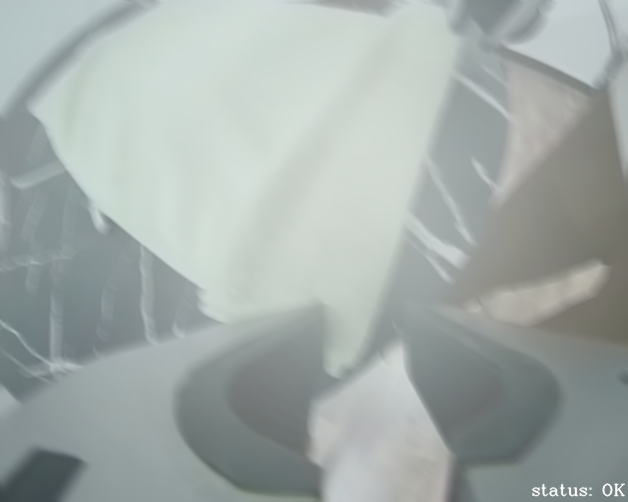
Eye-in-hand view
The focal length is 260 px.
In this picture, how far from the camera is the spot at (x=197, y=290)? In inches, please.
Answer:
Approx. 5.7 in.
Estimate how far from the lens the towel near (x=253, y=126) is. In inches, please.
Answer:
Approx. 6.6 in.
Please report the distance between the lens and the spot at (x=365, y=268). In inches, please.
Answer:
Approx. 4.7 in.
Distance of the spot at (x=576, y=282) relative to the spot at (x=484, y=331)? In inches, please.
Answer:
Approx. 46.7 in.
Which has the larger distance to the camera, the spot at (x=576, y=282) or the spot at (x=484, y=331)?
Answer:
The spot at (x=576, y=282).
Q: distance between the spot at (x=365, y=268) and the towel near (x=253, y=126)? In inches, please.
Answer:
Approx. 5.0 in.
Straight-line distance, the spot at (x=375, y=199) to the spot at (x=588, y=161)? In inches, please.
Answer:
Approx. 8.5 in.
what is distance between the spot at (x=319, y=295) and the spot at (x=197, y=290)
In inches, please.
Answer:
Approx. 2.8 in.
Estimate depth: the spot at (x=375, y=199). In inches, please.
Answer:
Approx. 4.9 in.
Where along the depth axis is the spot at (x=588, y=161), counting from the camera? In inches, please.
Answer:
Approx. 5.5 in.
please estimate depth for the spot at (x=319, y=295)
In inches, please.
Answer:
Approx. 4.8 in.
